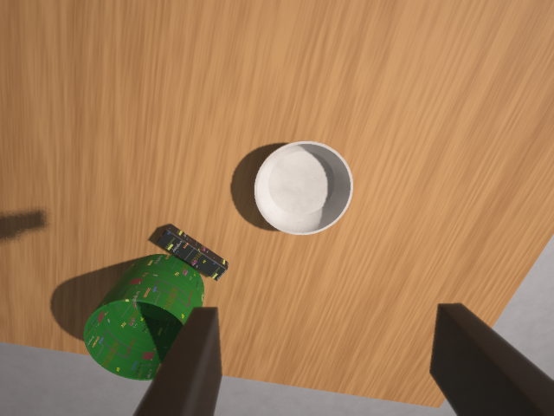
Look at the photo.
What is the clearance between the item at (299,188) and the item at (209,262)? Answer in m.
0.080
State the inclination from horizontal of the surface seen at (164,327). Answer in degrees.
86
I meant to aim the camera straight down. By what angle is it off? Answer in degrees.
22
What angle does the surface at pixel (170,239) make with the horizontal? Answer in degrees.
1
